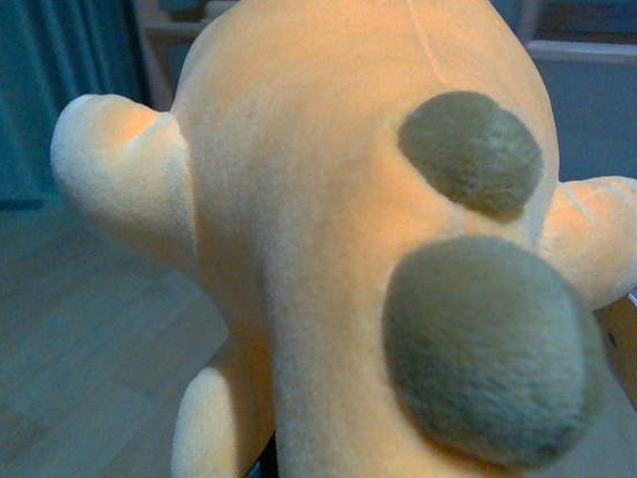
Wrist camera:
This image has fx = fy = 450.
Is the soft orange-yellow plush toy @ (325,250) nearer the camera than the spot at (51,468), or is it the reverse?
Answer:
The soft orange-yellow plush toy @ (325,250)
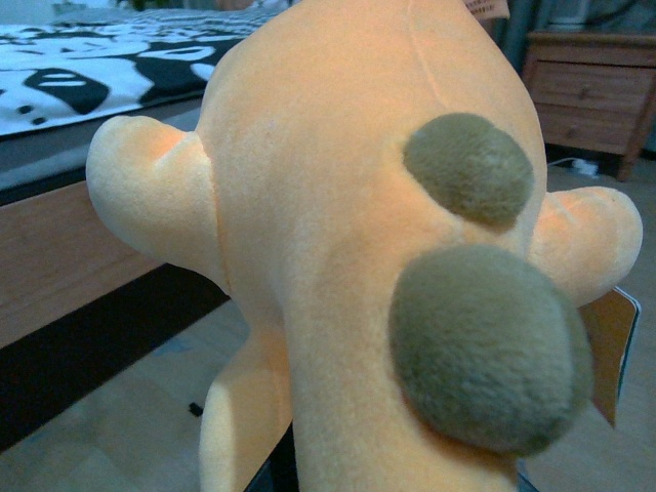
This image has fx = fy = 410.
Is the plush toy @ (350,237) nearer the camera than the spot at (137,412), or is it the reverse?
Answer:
The plush toy @ (350,237)
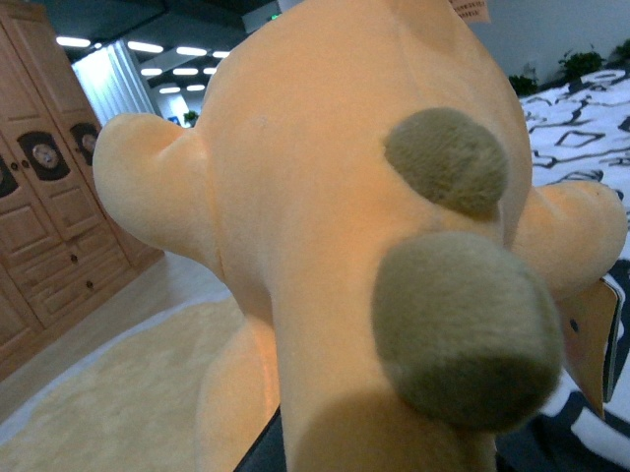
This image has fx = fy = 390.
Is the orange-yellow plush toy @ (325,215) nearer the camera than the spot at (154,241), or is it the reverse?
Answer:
The orange-yellow plush toy @ (325,215)
